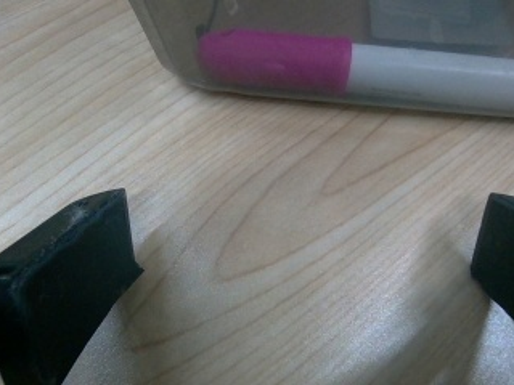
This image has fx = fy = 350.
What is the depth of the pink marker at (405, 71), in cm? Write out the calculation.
Actual size ≈ 1.5 cm
Edge pixels: (402, 100), (408, 49)
Size in pixels = √((408 - 402)² + (100 - 49)²) = 51 px
Depth = focal length · actual size / size in pixels = 350 · 1.5 / 51 = 10.3 cm
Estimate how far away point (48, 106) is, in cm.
12.0
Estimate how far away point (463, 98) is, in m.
0.109
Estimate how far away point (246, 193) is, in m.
0.108
